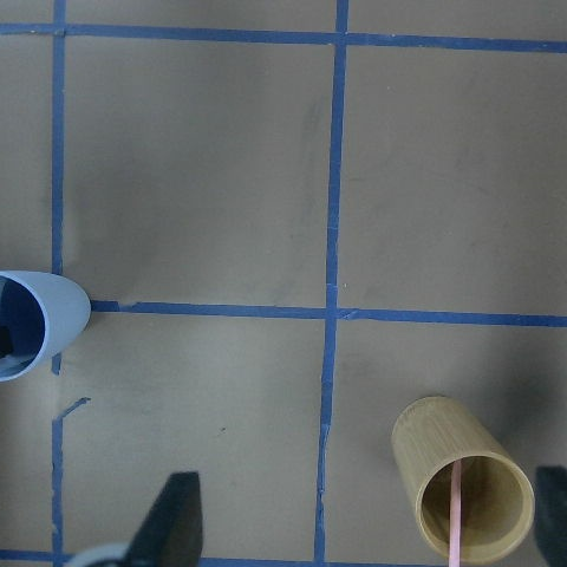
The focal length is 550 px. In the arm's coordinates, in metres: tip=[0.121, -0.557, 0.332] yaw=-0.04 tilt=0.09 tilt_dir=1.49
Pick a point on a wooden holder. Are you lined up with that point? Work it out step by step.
Wooden holder: pixel (435, 434)
Where the gripper would land: (337, 339)
Offset right in the image ≈ 0.071 m
Offset up in the image ≈ -0.063 m
Image right, in the arm's axes = (cos(yaw), sin(yaw)) = (cos(-0.04), sin(-0.04)) = (0.999, -0.040)
Image up, in the arm's axes = (-sin(yaw), cos(yaw)) = (0.040, 0.999)
Move = offset right · image right + offset up · image up = 0.071 · (0.999, -0.040) + (-0.063) · (0.040, 0.999) = (0.068, -0.066) m
New position = tip + move = (0.121, -0.557) + (0.068, -0.066) = (0.189, -0.623) m
Length of the move = √(0.068² + (-0.066)²) = 0.095 m
Lined up (within 0.02 m)? 0.095 ≥ 0.02, so no
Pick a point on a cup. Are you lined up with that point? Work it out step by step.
Cup: pixel (44, 307)
Where the gripper would land: (337, 339)
Offset right in the image ≈ -0.208 m
Offset up in the image ≈ 0.041 m
Image right, in the arm's axes = (cos(yaw), sin(yaw)) = (cos(-0.04), sin(-0.04)) = (0.999, -0.040)
Image up, in the arm's axes = (-sin(yaw), cos(yaw)) = (0.040, 0.999)
Move = offset right · image right + offset up · image up = -0.208 · (0.999, -0.040) + 0.041 · (0.040, 0.999) = (-0.206, 0.049) m
New position = tip + move = (0.121, -0.557) + (-0.206, 0.049) = (-0.085, -0.508) m
Length of the move = √((-0.206)² + 0.049²) = 0.212 m
Lined up (within 0.02 m)? 0.212 ≥ 0.02, so no
